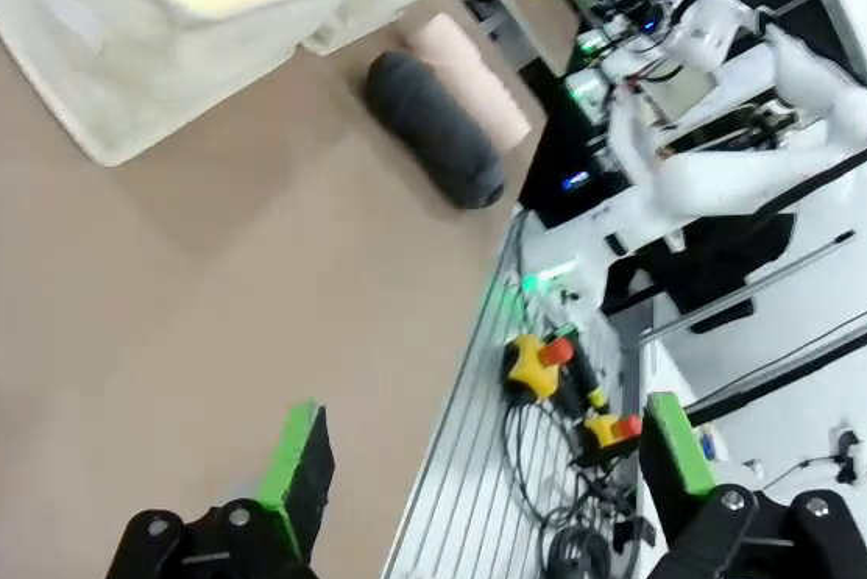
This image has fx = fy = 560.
Input: Give the true size of the dark charcoal towel along its longest axis. Tell me briefly.
Output: 211 mm, roughly.
Input: Quick check: the dark charcoal towel wider than 110 mm? Yes or no?
Output: No
Input: What distance is the dark charcoal towel from the camera at? Tell me briefly.
Output: The camera is 598 mm from the dark charcoal towel.
